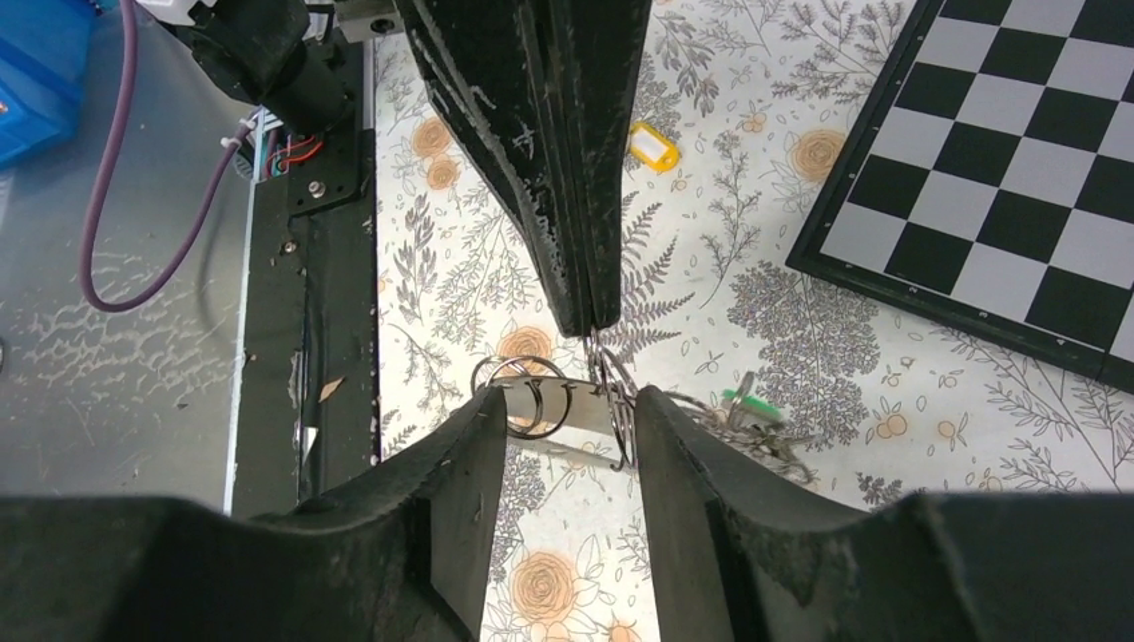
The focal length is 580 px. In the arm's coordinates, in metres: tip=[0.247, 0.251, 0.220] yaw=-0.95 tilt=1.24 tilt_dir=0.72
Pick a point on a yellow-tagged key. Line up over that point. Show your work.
Yellow-tagged key: at (651, 147)
Going straight down, the gripper lands at: (674, 479)
Gap right in the image ≈ -0.001 m
Gap up in the image ≈ 0.229 m
Image right, in the arm's axes = (cos(yaw), sin(yaw)) = (cos(-0.95), sin(-0.95)) = (0.582, -0.813)
Image up, in the arm's axes = (-sin(yaw), cos(yaw)) = (0.813, 0.582)
Move = gap right × image right + gap up × image up = -0.001 × (0.582, -0.813) + 0.229 × (0.813, 0.582) = (0.186, 0.134) m
New position = tip + move = (0.247, 0.251) + (0.186, 0.134) = (0.433, 0.385) m
Length of the move = √(0.186² + 0.134²) = 0.229 m
Lined up before moving (within 0.02 m)? 0.229 ≥ 0.02, so no
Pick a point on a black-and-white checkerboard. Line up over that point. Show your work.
Black-and-white checkerboard: at (970, 224)
Going straight down, the gripper lands at: (674, 479)
Gap right in the image ≈ 0.175 m
Gap up in the image ≈ 0.130 m
Image right, in the arm's axes = (cos(yaw), sin(yaw)) = (cos(-0.95), sin(-0.95)) = (0.582, -0.813)
Image up, in the arm's axes = (-sin(yaw), cos(yaw)) = (0.813, 0.582)
Move = gap right × image right + gap up × image up = 0.175 × (0.582, -0.813) + 0.130 × (0.813, 0.582) = (0.208, -0.067) m
New position = tip + move = (0.247, 0.251) + (0.208, -0.067) = (0.455, 0.184) m
Length of the move = √(0.208² + (-0.067)²) = 0.219 m
Lined up before moving (within 0.02 m)? 0.219 ≥ 0.02, so no
